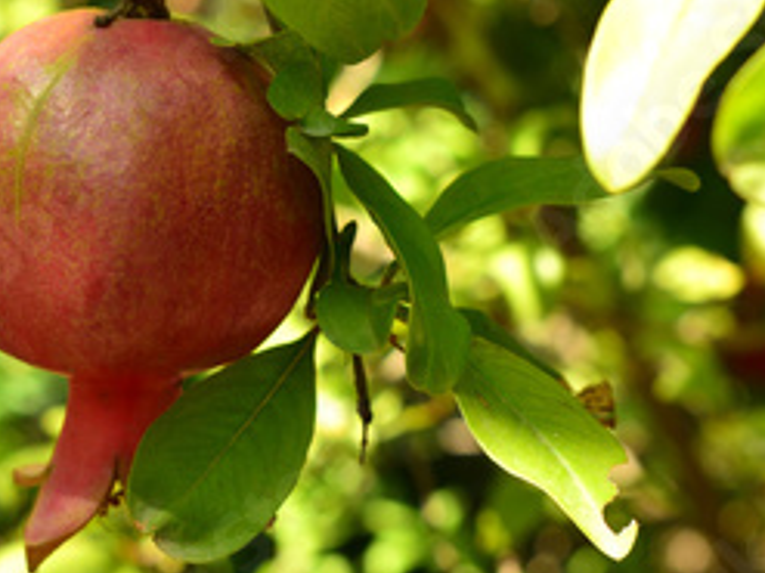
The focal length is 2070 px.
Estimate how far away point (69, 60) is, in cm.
42.1
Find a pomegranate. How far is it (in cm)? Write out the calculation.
Pixel: (119, 227)
Endpoints: (75, 531), (131, 23)
Size in the image = √((131 − 75)² + (531 − 23)²) = 511 px
Physical size ≈ 10.3 cm
Depth = focal length × physical size / size in the image = 2070 × 10.3 / 511 = 41.7 cm
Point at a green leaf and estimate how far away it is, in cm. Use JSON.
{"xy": [670, 38], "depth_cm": 35.7}
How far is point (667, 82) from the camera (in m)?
0.352
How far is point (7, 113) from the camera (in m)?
0.421
